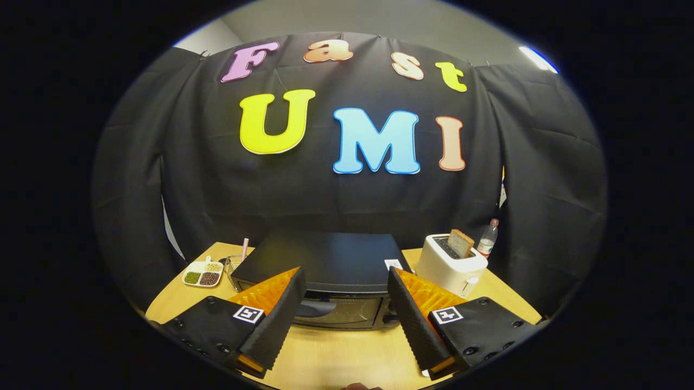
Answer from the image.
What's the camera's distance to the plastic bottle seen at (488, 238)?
About 467 mm
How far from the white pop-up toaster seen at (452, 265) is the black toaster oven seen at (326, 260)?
About 290 mm
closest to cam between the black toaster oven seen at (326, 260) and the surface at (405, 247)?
The black toaster oven seen at (326, 260)
